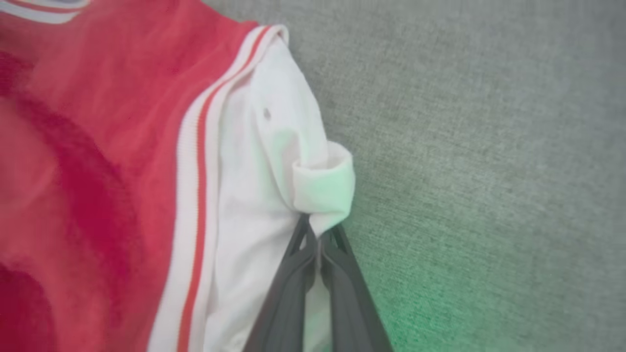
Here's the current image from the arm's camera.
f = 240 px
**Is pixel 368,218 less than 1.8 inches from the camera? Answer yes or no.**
no

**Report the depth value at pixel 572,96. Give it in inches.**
approx. 3.9 inches

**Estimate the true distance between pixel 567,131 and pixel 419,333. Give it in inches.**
approx. 4.1 inches

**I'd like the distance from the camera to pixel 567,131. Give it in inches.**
approx. 3.9 inches

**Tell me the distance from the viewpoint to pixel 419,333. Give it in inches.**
approx. 3.7 inches

